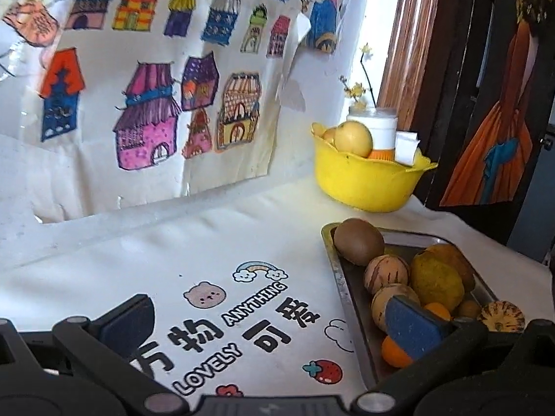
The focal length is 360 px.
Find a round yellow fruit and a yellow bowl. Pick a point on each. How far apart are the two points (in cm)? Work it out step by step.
Round yellow fruit: pixel (352, 136), depth ≈ 48.6 cm
Yellow bowl: pixel (362, 183), depth ≈ 51.8 cm
Difference across the image ≈ 6.6 cm
Depth difference = 51.8 - 48.6 = 3.2 cm
Distance = sqrt(difference across the image^2 + depth difference^2) = sqrt(6.6^2 + 3.2^2) = 7.3 cm
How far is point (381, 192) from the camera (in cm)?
52.4
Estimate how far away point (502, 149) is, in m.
1.000
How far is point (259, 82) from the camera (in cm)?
46.1
